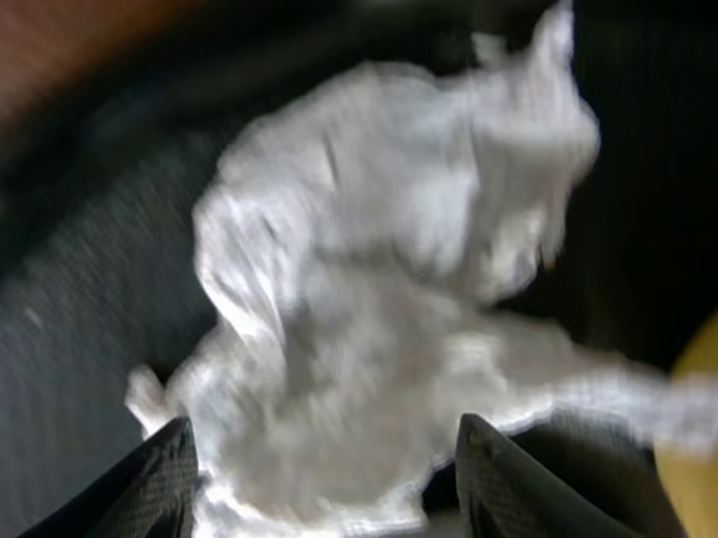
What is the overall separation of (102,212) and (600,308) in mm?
108

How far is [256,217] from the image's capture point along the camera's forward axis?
91 millimetres

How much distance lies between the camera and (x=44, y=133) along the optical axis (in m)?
0.082

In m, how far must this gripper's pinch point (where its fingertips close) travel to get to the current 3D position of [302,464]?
0.016

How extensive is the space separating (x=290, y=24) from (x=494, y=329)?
7.1cm

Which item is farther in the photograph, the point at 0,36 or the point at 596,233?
the point at 596,233

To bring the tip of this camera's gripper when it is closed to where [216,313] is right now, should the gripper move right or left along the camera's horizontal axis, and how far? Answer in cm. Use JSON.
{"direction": "left", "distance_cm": 2.3}

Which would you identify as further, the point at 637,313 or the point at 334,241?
the point at 637,313

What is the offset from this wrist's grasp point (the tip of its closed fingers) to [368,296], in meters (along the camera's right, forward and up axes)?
(0.008, 0.003, 0.029)

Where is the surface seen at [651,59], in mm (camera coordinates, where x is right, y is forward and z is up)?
(53, 92, 39)

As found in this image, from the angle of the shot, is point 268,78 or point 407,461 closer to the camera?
point 268,78

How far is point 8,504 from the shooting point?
112 millimetres

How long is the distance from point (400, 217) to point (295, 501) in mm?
66

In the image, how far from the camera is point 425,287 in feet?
0.327

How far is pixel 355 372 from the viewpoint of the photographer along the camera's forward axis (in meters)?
0.102

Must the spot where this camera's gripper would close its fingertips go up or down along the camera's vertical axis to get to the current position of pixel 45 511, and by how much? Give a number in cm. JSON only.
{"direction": "down", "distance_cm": 2.7}

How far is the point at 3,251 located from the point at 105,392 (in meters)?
0.036

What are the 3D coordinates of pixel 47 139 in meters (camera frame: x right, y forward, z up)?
(-0.055, 0.082, 0.023)

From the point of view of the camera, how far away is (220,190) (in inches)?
3.49

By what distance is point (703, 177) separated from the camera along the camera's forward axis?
0.104m

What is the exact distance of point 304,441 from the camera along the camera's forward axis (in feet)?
0.347

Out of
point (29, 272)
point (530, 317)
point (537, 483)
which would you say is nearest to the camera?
point (537, 483)

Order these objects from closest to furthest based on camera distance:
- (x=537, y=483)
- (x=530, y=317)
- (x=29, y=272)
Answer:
(x=537, y=483) < (x=29, y=272) < (x=530, y=317)

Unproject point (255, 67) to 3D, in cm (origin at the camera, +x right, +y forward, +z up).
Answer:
(-1.8, 8.2, 3.5)

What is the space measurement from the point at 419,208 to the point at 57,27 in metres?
0.070

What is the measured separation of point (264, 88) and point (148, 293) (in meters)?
0.046

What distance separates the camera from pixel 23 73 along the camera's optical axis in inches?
3.13
